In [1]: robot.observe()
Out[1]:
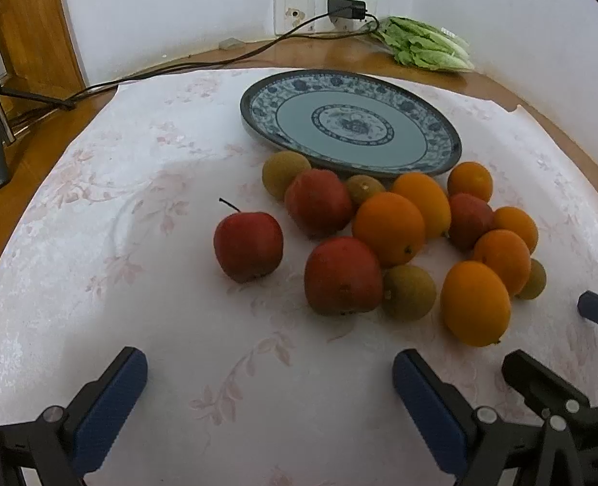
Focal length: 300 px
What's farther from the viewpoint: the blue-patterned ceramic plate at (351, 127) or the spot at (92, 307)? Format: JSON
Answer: {"estimate": "blue-patterned ceramic plate at (351, 127)"}
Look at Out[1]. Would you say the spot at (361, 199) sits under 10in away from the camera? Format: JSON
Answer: {"estimate": true}
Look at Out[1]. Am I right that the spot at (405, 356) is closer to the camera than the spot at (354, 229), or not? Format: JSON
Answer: {"estimate": true}
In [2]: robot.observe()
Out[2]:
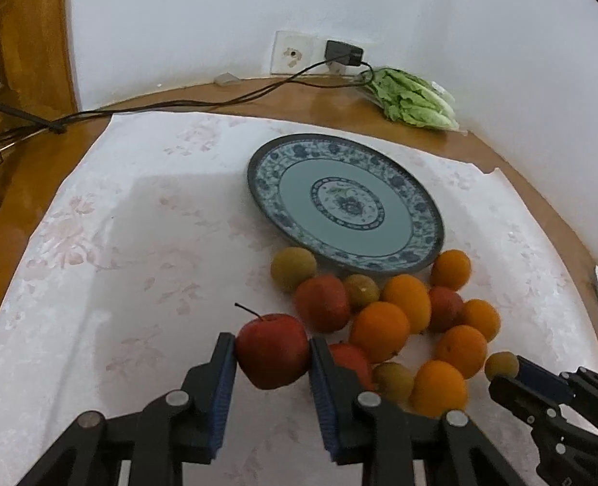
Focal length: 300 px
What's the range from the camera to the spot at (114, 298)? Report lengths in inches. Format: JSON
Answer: {"estimate_in": 5.8}
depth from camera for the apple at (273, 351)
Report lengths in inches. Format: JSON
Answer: {"estimate_in": 4.1}
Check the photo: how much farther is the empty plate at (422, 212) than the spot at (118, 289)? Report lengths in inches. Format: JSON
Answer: {"estimate_in": 4.3}
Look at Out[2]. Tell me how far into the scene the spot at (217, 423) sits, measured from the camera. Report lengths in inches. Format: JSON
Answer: {"estimate_in": 2.7}
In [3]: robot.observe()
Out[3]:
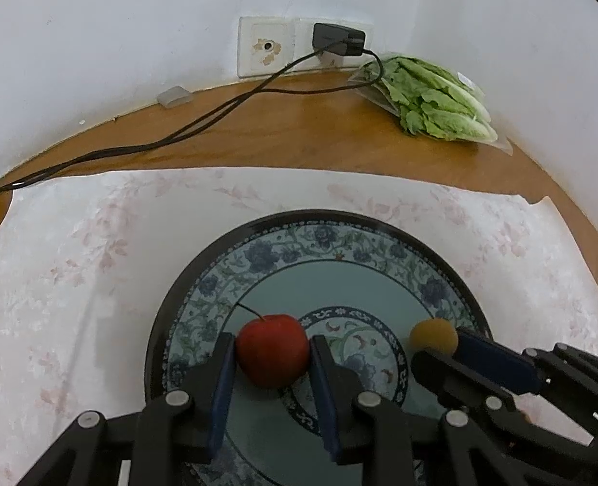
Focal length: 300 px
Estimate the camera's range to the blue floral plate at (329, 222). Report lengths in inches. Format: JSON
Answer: {"estimate_in": 6.7}
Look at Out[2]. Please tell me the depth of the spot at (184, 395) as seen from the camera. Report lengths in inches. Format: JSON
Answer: {"estimate_in": 2.8}
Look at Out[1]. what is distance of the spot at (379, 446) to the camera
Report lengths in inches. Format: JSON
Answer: {"estimate_in": 3.5}
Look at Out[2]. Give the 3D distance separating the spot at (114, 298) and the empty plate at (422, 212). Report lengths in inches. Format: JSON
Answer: {"estimate_in": 10.2}
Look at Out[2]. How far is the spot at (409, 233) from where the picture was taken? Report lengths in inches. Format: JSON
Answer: {"estimate_in": 9.6}
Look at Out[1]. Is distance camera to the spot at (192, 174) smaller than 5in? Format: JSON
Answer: {"estimate": false}
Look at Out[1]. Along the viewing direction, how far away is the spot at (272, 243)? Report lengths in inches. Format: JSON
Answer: {"estimate_in": 4.6}
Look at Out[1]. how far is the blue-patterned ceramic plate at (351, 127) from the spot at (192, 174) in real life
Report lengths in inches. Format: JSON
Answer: {"estimate_in": 4.9}
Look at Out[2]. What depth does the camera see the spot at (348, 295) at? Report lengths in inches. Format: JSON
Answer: {"estimate_in": 6.8}
